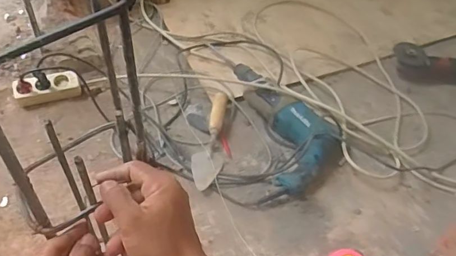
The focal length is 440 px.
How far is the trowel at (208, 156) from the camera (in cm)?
103.7
